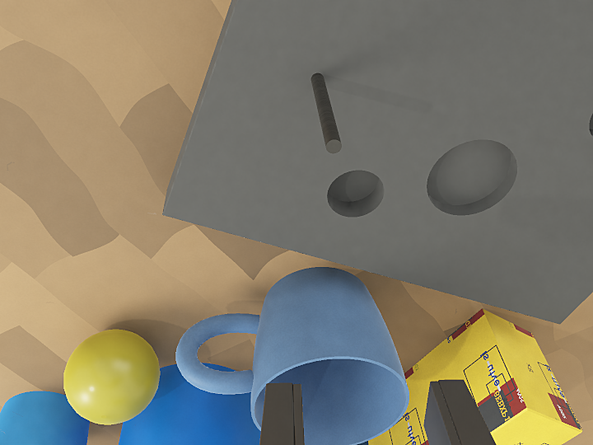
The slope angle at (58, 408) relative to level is 84°.
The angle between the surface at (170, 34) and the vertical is 90°.
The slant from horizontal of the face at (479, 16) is 0°.
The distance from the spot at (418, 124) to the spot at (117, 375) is 18.2 centimeters.
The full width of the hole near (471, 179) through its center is 3.8 centimeters.
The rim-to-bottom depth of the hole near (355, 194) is 1.1 centimeters.
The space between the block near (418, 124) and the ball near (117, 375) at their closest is 8.4 centimeters.
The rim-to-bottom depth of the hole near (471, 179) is 0.8 centimeters.
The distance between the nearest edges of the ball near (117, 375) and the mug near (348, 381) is 2.5 centimeters.
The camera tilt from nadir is 38°.
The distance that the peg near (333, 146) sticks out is 4.8 centimeters.
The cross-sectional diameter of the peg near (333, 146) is 0.5 centimeters.
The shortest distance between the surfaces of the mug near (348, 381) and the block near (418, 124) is 1.5 centimeters.
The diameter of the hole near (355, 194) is 2.4 centimeters.
